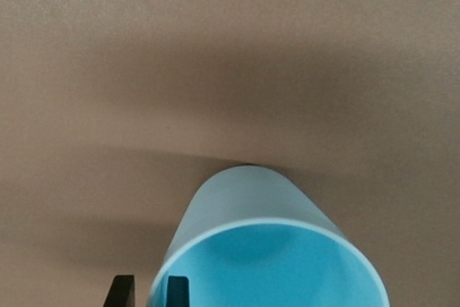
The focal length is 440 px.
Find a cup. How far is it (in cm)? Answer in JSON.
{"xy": [269, 266], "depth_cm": 21.2}
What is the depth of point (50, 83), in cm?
20.1
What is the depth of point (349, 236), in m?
0.22
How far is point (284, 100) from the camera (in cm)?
20.2
